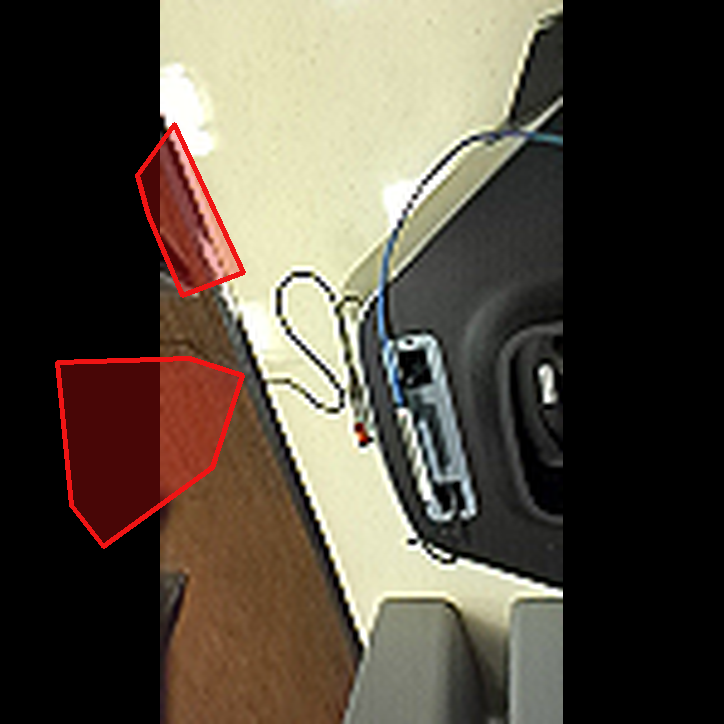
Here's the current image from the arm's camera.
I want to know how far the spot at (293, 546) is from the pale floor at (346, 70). Roughly 39.7 inches in a straight line.
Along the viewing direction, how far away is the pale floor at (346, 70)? I'd estimate 25.9 inches.
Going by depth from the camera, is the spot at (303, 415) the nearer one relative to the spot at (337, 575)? yes
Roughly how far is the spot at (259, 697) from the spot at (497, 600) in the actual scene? About 36.7 inches.
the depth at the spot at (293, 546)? Estimated at 43.2 inches.
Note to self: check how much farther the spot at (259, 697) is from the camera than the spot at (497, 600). 16.4 inches more distance.
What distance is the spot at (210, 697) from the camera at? Its depth is about 58.6 inches.
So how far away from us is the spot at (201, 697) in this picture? I'd say 59.2 inches.
